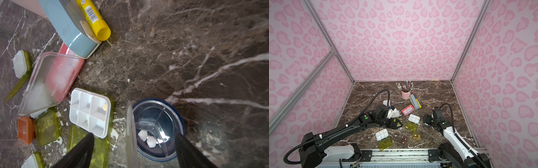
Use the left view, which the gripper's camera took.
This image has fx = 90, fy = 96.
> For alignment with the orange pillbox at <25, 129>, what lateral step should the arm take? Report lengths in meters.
0.320 m left.
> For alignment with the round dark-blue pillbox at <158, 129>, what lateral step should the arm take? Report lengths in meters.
0.032 m right.
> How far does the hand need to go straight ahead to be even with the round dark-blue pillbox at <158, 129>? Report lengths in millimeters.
23 mm.
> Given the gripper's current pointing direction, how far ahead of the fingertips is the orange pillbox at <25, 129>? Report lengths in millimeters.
127 mm.
